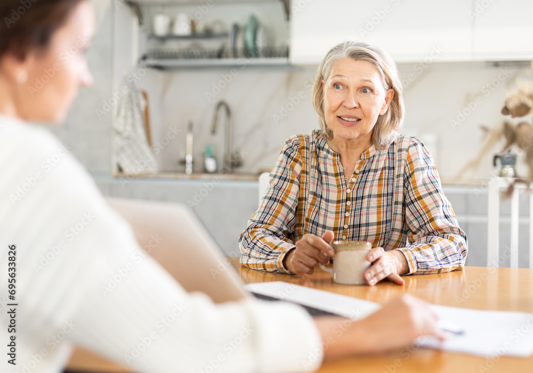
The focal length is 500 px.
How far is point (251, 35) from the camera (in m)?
3.262
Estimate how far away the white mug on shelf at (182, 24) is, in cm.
340.6
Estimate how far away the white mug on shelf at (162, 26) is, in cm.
343.4
